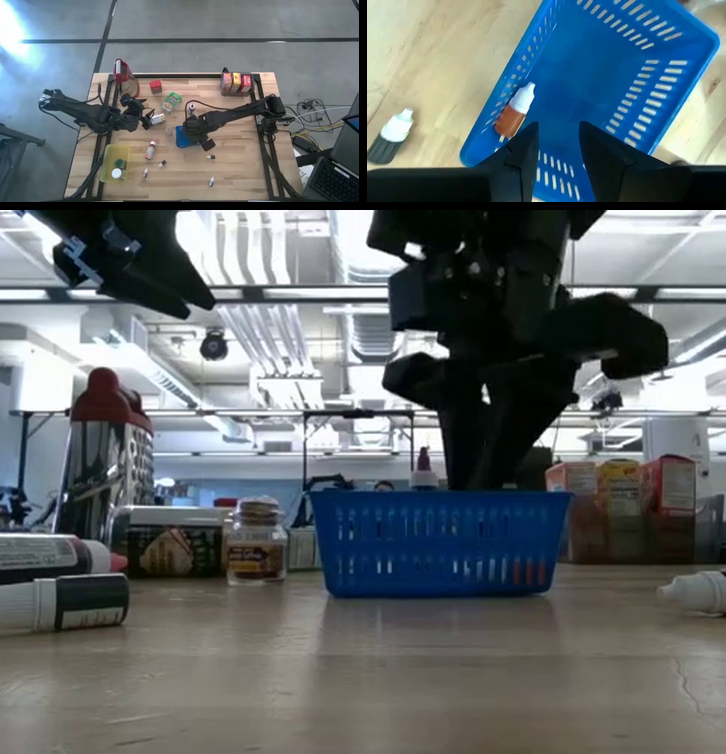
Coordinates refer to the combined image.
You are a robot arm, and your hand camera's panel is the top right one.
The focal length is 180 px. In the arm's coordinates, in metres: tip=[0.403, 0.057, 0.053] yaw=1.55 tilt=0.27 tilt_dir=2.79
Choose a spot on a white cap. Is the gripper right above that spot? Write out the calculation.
White cap: at (522, 98)
Spot straight below the gripper: (551, 112)
Error right in the image ~ -0.025 m
Error up in the image ~ 0.014 m
Image right, in the arm's axes = (cos(yaw), sin(yaw)) = (cos(1.55), sin(1.55)) = (0.021, 1.000)
Image up, in the arm's axes = (-sin(yaw), cos(yaw)) = (-1.000, 0.021)
Move = error right * image right + error up * image up = -0.025 * (0.021, 1.000) + 0.014 * (-1.000, 0.021) = (-0.015, -0.025) m
Goal = tip + move = (0.403, 0.057) + (-0.015, -0.025) = (0.388, 0.032) m
Length of the move = sqrt((-0.015)**2 + (-0.025)**2) = 0.029 m
Lined up (within 0.02 m)? 0.029 >= 0.02, so no
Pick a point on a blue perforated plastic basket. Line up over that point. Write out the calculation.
Blue perforated plastic basket: at (658, 73)
Spot straight below the gripper: (551, 112)
Error right in the image ~ 0.087 m
Error up in the image ~ 0.037 m
Image right, in the arm's axes = (cos(yaw), sin(yaw)) = (cos(1.55), sin(1.55)) = (0.021, 1.000)
Image up, in the arm's axes = (-sin(yaw), cos(yaw)) = (-1.000, 0.021)
Move = error right * image right + error up * image up = 0.087 * (0.021, 1.000) + 0.037 * (-1.000, 0.021) = (-0.035, 0.088) m
Goal = tip + move = (0.403, 0.057) + (-0.035, 0.088) = (0.368, 0.145) m
Length of the move = sqrt((-0.035)**2 + 0.088**2) = 0.095 m
Lined up before the move (within 0.02 m)? 0.095 >= 0.02, so no
